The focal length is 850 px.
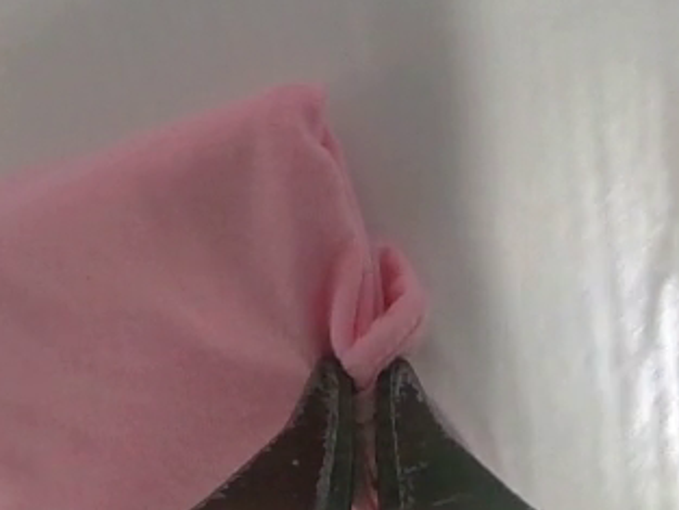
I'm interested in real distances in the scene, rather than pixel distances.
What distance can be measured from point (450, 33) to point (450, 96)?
1.1cm

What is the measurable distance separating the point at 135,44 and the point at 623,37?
3.57 inches

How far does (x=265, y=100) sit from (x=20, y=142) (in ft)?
0.182

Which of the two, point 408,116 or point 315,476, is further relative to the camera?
point 408,116

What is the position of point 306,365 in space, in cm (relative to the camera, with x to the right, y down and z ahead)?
(-0.6, 2.0, 15.8)

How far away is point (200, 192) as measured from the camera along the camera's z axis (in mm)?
155

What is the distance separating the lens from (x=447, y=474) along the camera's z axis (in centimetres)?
9.0

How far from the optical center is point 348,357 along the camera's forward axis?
0.146 metres

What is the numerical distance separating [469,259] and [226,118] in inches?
2.10

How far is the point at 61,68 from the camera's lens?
16.9cm

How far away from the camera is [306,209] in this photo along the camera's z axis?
0.505 ft

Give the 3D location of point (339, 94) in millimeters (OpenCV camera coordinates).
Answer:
(0, -30, 161)

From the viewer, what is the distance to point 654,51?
15.0 centimetres

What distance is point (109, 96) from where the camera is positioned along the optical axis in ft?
0.555

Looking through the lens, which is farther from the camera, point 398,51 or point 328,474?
point 398,51

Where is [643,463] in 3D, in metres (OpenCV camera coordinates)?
(0.062, 0.042, 0.170)

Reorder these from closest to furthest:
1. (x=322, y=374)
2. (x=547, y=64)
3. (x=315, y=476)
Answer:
(x=315, y=476)
(x=322, y=374)
(x=547, y=64)

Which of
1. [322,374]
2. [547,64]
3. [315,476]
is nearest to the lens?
[315,476]

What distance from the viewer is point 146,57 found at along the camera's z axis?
0.166 meters

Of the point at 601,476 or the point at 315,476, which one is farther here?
the point at 601,476

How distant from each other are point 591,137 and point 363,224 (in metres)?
0.045

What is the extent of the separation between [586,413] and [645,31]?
74mm

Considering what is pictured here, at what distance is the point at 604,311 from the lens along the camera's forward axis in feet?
0.537
